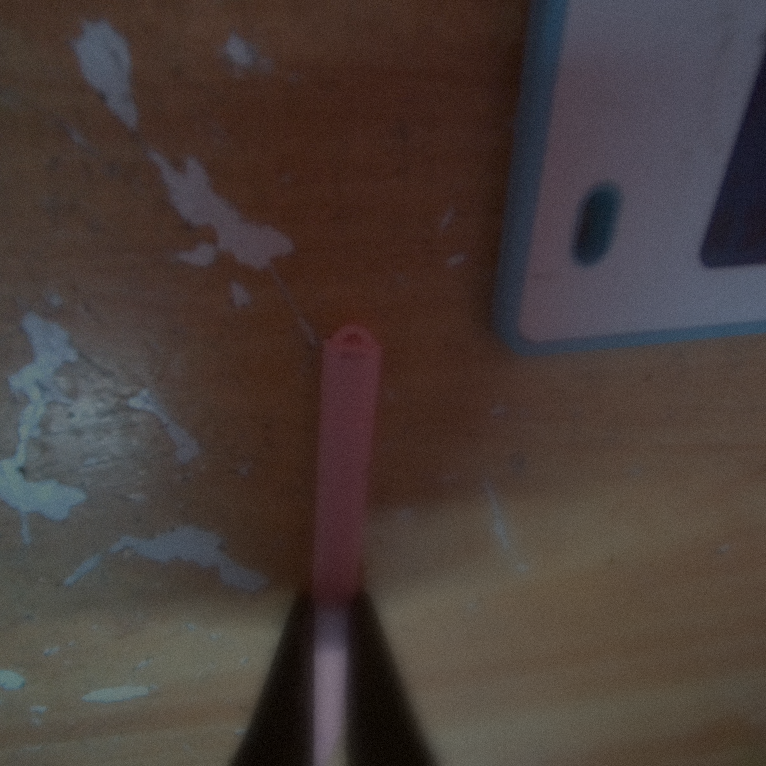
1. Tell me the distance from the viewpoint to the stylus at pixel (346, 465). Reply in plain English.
Judging by eye, the stylus at pixel (346, 465) is 75mm from the camera.
